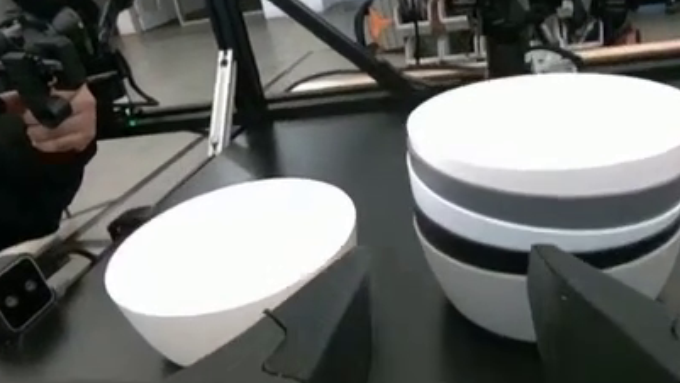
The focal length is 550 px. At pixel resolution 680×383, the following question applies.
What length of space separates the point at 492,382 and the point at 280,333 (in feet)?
0.791

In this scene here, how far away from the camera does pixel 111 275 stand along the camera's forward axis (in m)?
0.338

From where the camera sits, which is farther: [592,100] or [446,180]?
[592,100]

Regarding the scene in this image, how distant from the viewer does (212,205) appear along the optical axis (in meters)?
0.419

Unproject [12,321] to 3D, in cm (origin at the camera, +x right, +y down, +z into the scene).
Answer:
(-22.7, 9.0, 41.0)

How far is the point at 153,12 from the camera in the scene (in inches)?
207.77

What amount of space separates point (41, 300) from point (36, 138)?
0.355 metres

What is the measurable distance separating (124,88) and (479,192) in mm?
735

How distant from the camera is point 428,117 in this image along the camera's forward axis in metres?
0.297

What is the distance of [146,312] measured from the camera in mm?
301

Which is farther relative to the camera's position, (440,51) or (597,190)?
(440,51)

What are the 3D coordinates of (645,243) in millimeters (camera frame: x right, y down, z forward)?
(143, 24, 243)

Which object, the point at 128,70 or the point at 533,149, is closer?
the point at 533,149

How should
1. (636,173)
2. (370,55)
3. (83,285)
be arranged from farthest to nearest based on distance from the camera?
(370,55)
(83,285)
(636,173)

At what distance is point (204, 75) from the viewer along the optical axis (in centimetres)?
361.0

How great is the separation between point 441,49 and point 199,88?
1.763 metres

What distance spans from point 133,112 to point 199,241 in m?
0.515

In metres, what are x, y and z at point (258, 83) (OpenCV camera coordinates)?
(-0.109, -0.148, 0.763)

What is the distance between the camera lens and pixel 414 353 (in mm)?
312

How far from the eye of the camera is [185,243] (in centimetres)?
40.4

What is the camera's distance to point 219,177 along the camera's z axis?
2.025 ft

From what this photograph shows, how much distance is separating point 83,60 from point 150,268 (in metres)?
0.515

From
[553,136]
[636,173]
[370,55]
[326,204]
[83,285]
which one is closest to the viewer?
[636,173]
